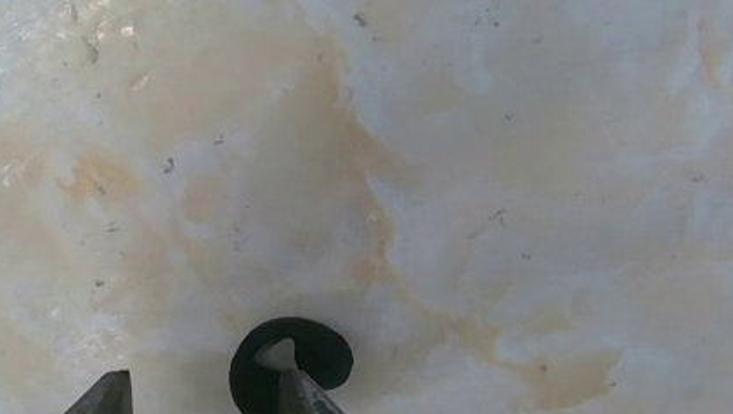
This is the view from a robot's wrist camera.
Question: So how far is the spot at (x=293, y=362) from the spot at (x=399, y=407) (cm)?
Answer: 2.8

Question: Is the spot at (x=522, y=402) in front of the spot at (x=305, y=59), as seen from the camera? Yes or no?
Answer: no

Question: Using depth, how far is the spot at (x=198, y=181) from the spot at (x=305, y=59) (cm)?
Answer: 3.2

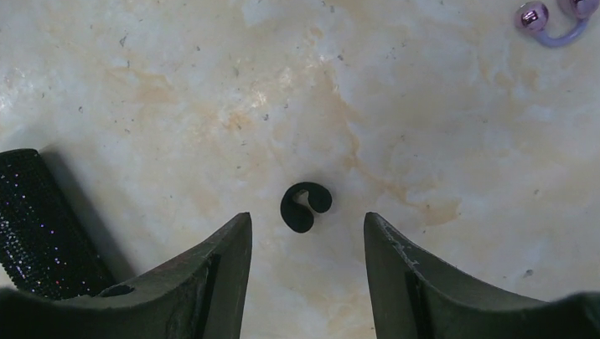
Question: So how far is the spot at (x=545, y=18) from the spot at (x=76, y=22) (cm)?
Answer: 22.3

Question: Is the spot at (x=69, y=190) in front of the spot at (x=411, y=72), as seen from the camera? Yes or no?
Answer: no

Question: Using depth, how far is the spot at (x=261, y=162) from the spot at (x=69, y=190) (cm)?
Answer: 11.7

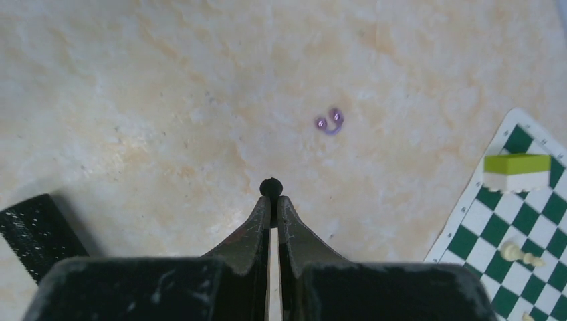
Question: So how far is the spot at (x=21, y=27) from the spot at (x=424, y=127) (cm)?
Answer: 40.2

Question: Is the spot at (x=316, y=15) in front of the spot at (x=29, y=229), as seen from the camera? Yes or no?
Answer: no

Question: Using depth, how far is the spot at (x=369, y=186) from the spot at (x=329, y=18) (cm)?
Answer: 18.6

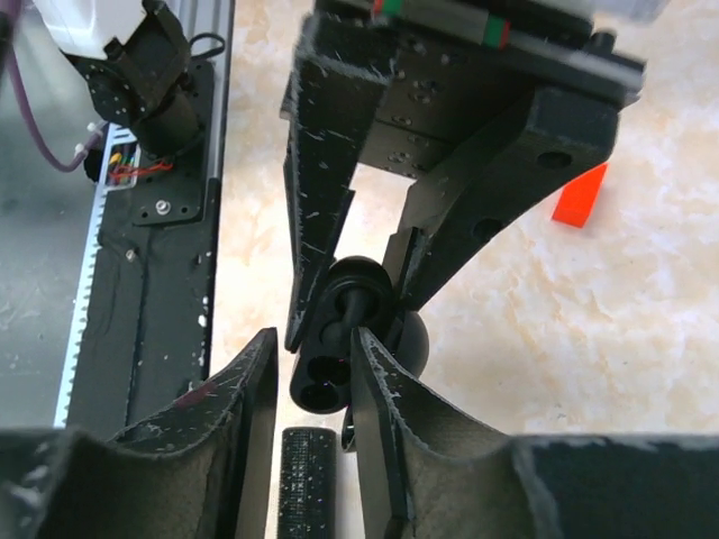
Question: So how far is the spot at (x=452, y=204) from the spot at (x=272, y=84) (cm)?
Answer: 42.6

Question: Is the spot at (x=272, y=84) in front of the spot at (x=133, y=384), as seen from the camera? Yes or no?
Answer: no

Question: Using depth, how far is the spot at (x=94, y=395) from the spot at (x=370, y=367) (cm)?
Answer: 36.9

